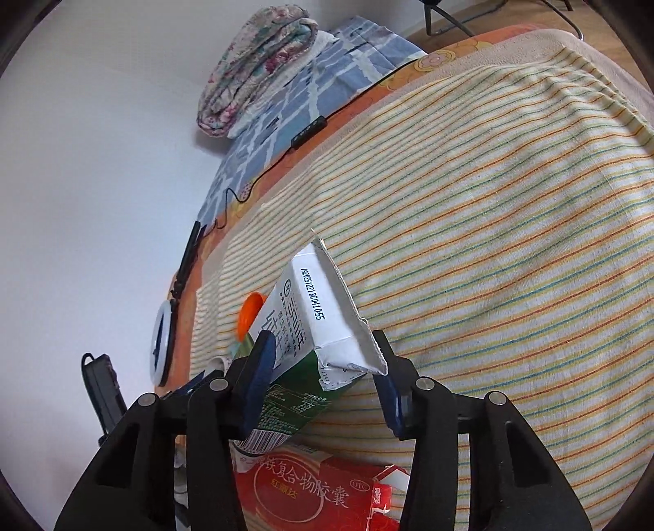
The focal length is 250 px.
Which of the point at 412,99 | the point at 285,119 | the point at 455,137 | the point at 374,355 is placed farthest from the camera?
the point at 285,119

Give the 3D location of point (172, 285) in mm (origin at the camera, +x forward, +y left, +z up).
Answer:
(782, 532, -51)

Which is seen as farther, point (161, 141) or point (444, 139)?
point (161, 141)

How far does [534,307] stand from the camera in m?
0.081

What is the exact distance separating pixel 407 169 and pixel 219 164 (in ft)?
4.128

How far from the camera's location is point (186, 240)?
91.8cm

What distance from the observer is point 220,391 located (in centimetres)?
7.1

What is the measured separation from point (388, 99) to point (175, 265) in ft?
3.009

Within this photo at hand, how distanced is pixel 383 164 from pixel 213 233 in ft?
1.491

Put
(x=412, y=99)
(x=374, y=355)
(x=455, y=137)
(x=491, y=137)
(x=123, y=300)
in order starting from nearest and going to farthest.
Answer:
1. (x=374, y=355)
2. (x=491, y=137)
3. (x=455, y=137)
4. (x=412, y=99)
5. (x=123, y=300)

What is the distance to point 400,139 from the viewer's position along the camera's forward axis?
0.173m

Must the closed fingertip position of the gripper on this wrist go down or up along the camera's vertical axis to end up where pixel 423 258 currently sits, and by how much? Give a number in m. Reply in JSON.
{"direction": "up", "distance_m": 0.044}

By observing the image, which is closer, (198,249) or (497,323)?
(497,323)

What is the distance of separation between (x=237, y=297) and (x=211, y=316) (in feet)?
0.274

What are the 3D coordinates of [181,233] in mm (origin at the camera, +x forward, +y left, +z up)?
(909, 574, 156)

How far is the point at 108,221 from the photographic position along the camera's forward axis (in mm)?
664

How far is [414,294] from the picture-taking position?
129mm

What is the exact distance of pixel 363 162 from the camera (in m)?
0.195

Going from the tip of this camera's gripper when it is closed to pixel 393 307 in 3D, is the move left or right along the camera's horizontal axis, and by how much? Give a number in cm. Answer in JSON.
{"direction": "right", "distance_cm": 3.9}

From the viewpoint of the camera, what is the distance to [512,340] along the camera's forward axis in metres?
0.084

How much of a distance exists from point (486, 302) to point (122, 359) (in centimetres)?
91.8

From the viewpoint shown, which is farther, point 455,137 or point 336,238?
point 336,238

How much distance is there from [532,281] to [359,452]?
0.418 feet

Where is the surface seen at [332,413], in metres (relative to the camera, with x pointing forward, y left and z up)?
(0.138, -0.007, -0.088)

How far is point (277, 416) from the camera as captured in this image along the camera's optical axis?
0.347 feet

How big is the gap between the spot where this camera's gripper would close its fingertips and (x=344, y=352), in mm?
43

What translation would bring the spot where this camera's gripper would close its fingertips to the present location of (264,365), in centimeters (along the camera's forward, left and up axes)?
(-4.0, 2.3, 0.1)
